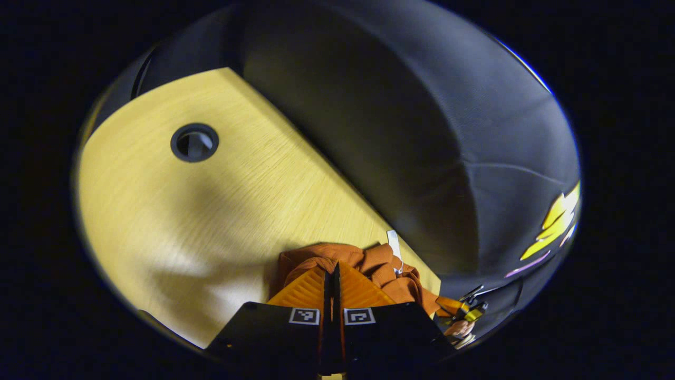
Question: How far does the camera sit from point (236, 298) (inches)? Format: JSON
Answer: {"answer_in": 4.8}

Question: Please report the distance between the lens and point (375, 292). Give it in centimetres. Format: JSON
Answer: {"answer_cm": 8.9}

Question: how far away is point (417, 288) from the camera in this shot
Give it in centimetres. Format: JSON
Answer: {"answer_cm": 27.4}

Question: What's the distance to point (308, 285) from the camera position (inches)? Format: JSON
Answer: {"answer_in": 3.8}

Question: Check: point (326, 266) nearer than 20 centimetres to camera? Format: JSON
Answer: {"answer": true}

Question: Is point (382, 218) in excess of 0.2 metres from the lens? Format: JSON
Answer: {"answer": true}

